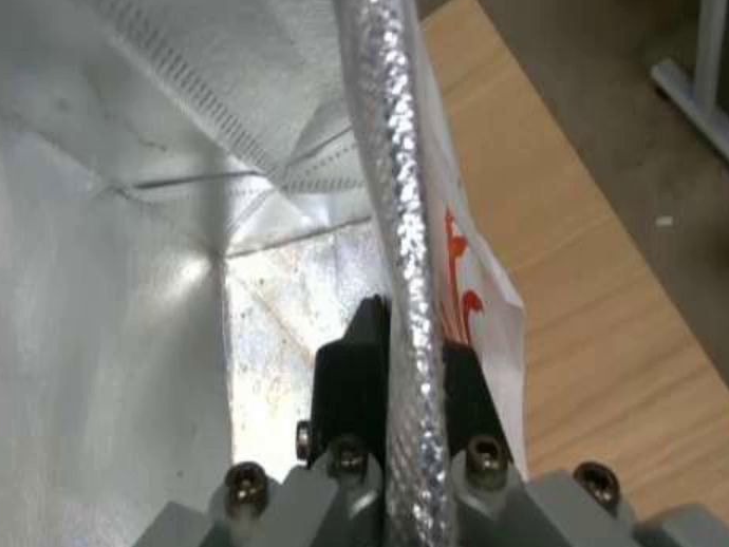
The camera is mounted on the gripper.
Along the camera's viewing axis, pixel x=661, y=65 is 141.5 centimetres out.
Seen from the camera, pixel x=573, y=347 lies further off than pixel x=641, y=485 by about 6.3 centimetres.
The estimated distance from pixel x=550, y=143 to pixel x=632, y=176 is 97.6 centimetres.
